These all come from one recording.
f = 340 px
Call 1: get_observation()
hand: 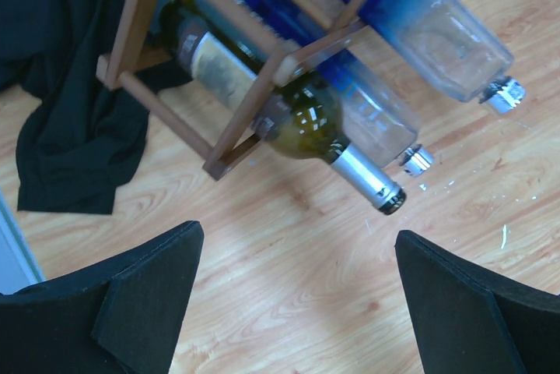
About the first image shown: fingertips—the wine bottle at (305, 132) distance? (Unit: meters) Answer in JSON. {"estimate_m": 0.133}
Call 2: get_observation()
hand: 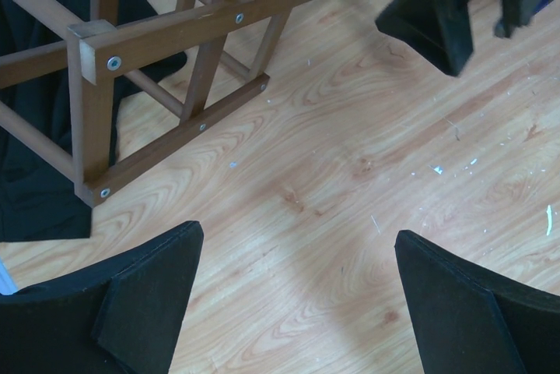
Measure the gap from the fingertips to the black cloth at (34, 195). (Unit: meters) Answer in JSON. {"estimate_m": 0.352}
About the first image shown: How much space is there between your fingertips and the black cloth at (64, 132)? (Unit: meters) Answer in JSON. {"estimate_m": 0.352}
